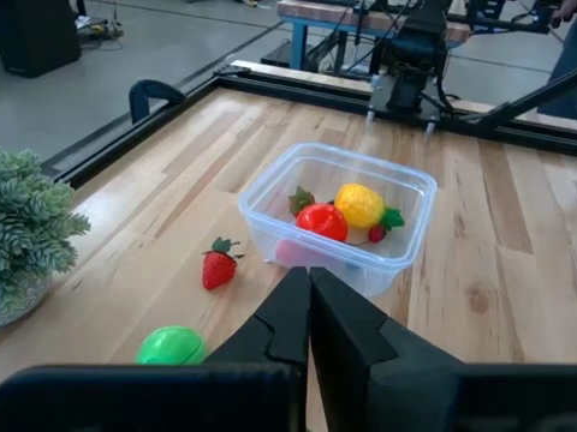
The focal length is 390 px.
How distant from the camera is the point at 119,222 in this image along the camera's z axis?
43.2 centimetres

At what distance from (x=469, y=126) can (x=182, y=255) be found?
0.560 metres

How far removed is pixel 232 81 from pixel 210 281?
538 millimetres

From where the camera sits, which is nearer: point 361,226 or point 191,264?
point 191,264

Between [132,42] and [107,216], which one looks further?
[132,42]

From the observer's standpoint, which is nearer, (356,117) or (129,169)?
(129,169)

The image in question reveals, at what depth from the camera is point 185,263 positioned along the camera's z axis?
0.393 meters

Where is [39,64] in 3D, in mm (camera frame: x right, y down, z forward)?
(-1934, -1179, 2954)

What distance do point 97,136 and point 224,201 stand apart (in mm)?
2187

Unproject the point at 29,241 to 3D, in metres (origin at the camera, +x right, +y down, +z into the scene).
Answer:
(-0.178, 0.018, 0.261)

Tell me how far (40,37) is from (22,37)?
155mm

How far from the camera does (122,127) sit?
2423 millimetres

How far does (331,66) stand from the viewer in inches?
104.78

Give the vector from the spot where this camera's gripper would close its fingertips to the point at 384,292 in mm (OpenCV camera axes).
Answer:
(86, 55, 273)

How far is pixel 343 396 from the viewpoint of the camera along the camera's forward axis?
0.072 metres

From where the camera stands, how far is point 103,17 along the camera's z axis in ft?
13.199

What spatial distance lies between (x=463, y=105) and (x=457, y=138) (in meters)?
0.122

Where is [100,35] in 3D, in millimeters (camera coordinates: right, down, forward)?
(-1812, -1742, 3693)

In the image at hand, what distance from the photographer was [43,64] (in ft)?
9.817

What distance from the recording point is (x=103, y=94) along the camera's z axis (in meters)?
2.821

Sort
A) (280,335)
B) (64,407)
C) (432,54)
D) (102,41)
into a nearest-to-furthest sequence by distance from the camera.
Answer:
(64,407)
(280,335)
(432,54)
(102,41)

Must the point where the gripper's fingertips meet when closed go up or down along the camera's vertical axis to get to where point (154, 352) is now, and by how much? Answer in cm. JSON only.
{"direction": "down", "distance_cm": 7.5}

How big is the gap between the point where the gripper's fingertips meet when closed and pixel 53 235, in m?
0.242

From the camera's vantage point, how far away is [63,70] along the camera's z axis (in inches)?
124.61

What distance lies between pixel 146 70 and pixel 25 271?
3398 millimetres

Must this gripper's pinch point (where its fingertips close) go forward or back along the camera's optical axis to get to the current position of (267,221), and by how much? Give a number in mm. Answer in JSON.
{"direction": "forward", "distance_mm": 235}

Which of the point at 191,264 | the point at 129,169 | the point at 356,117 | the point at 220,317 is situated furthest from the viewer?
the point at 356,117
